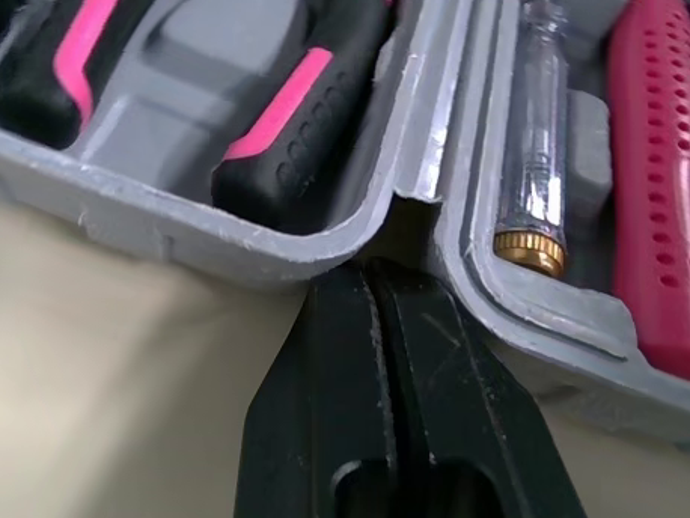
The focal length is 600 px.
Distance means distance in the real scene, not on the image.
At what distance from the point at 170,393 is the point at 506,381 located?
0.147ft

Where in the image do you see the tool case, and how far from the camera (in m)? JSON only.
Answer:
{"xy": [130, 222], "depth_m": 0.078}

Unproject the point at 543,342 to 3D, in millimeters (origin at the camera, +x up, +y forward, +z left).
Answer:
(-11, 81, -26)

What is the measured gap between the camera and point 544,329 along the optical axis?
0.082 meters

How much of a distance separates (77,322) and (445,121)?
62 mm

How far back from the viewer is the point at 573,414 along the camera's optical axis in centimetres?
9.6

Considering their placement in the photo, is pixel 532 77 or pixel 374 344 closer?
pixel 374 344

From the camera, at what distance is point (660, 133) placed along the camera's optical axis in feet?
0.362

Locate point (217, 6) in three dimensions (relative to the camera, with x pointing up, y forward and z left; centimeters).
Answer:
(4.4, 9.9, 2.2)

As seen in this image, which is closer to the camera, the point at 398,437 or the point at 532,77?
the point at 398,437

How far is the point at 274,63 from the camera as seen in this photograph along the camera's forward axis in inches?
3.86

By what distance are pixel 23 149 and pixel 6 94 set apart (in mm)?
13

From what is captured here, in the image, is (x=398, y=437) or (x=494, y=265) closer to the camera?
(x=398, y=437)

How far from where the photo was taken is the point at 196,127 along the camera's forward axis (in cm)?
9.4

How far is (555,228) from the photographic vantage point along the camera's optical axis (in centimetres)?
9.3

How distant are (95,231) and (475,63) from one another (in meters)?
0.066

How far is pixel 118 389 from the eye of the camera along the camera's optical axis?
0.081 metres

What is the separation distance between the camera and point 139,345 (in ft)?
0.273
